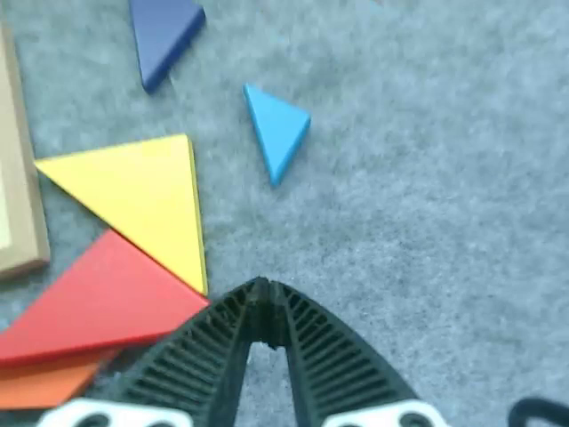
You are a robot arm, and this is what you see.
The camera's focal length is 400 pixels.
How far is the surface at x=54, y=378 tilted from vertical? 84°
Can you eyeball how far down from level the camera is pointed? 76°
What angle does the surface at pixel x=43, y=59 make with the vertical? 90°
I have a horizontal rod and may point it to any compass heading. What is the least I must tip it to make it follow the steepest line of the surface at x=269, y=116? 1°
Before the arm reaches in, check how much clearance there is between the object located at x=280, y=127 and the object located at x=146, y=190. 2.8 centimetres
